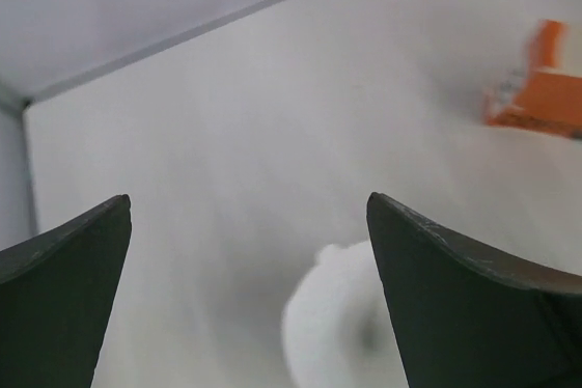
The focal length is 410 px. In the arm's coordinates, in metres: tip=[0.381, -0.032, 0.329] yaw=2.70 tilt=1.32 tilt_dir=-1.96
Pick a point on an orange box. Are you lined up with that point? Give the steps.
Orange box: at (538, 97)
Where the gripper would land if lowered straight down: (310, 292)
Gap right in the picture ~ 0.234 m
Gap up in the picture ~ 0.163 m
Picture right, in the arm's axes = (cos(yaw), sin(yaw)) = (cos(2.70), sin(2.70)) = (-0.904, 0.427)
Picture up, in the arm's axes = (-sin(yaw), cos(yaw)) = (-0.427, -0.904)
Move = gap right * picture right + gap up * picture up = 0.234 * (-0.904, 0.427) + 0.163 * (-0.427, -0.904) = (-0.281, -0.047) m
Target = tip + move = (0.381, -0.032) + (-0.281, -0.047) = (0.100, -0.079) m
Length of the move = sqrt((-0.281)**2 + (-0.047)**2) = 0.285 m
Lined up (within 0.02 m)? 0.285 >= 0.02, so no
